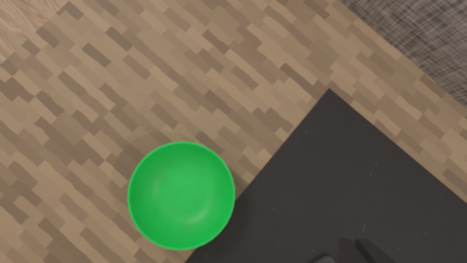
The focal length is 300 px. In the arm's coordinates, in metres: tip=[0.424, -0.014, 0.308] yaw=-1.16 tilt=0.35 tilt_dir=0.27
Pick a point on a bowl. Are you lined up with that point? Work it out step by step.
Bowl: at (181, 196)
Going straight down, the gripper lands at: (248, 190)
Offset right in the picture: about -0.102 m
Offset up in the picture: about -0.009 m
Picture right, in the arm's axes = (cos(yaw), sin(yaw)) = (cos(-1.16), sin(-1.16)) = (0.399, -0.917)
Picture up, in the arm's axes = (-sin(yaw), cos(yaw)) = (0.917, 0.399)
Move = offset right * picture right + offset up * picture up = -0.102 * (0.399, -0.917) + (-0.009) * (0.917, 0.399) = (-0.049, 0.090) m
Target = tip + move = (0.424, -0.014) + (-0.049, 0.090) = (0.375, 0.076) m
Distance to move = sqrt((-0.049)^2 + 0.090^2) = 0.102 m
Lined up (within 0.02 m)? 0.102 >= 0.02, so no
